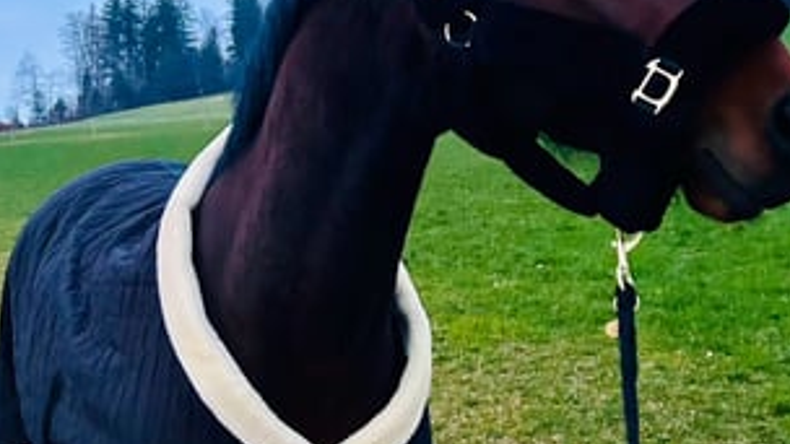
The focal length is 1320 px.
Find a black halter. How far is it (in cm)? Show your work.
Location: (583, 81)
Endpoints: (424, 19), (692, 110)
Span in pixels = sqrt((692 - 424)^2 + (110 - 19)^2) = 283 px
True span ≈ 33.4 cm
Depth = focal length * true span / span in pixels = 1320 * 33.4 / 283 = 155.8 cm
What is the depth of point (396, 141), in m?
1.710
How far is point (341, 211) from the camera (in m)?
1.748
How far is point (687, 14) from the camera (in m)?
1.461
